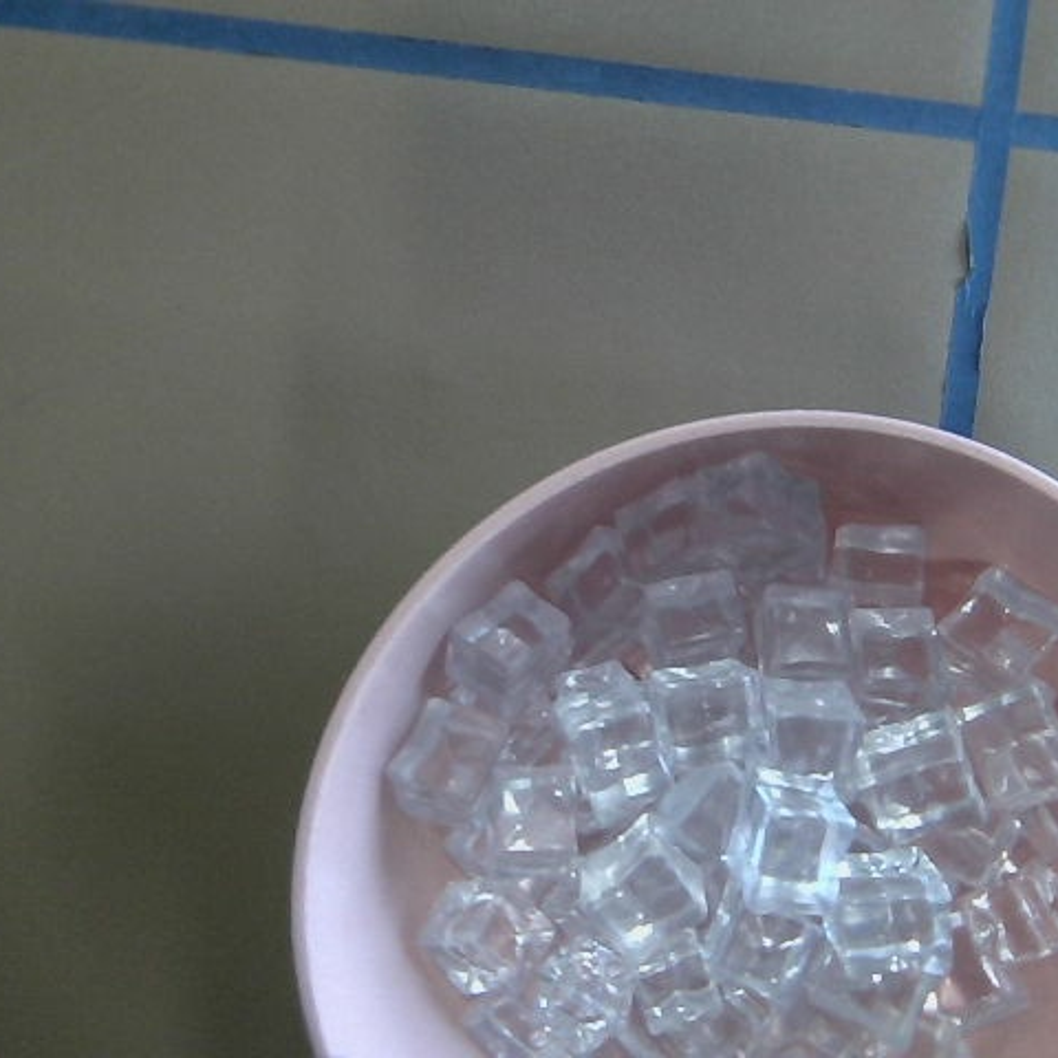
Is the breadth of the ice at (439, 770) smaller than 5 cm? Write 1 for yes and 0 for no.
1
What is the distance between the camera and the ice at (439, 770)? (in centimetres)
The camera is 24.8 cm from the ice at (439, 770).
